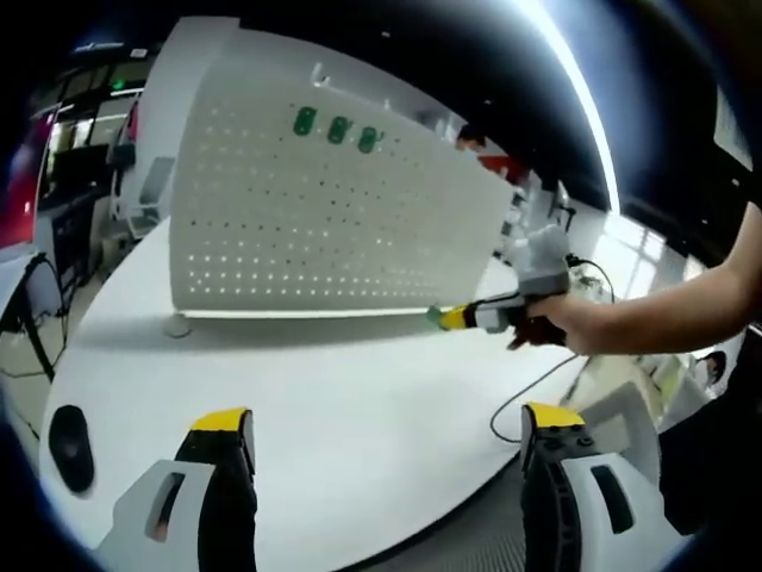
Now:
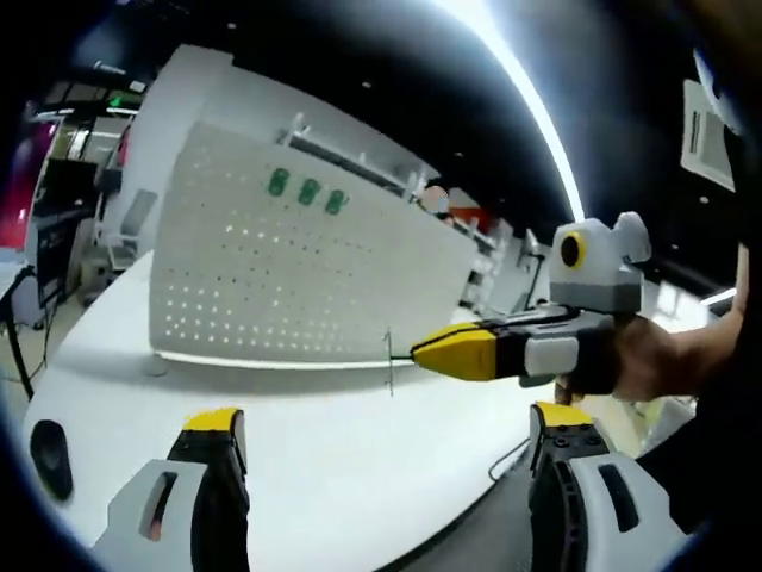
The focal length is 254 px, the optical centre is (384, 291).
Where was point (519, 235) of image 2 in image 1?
[549, 187]
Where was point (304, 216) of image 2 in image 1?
[334, 155]
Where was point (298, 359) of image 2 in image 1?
[331, 306]
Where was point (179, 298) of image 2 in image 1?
[201, 251]
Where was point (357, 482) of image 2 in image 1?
[396, 439]
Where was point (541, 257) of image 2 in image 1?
[571, 211]
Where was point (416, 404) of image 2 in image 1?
[453, 354]
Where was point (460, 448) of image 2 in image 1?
[497, 403]
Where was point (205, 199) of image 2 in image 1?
[225, 145]
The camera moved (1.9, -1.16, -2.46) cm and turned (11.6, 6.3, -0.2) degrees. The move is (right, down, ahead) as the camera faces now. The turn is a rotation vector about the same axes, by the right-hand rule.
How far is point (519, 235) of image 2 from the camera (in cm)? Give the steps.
Same point in image 1: (549, 187)
Lens distortion: too large to triangulate
Depth ~ 476.1 cm
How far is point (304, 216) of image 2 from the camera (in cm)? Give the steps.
Same point in image 1: (334, 155)
Lens distortion: too large to triangulate
Depth ~ 37.5 cm
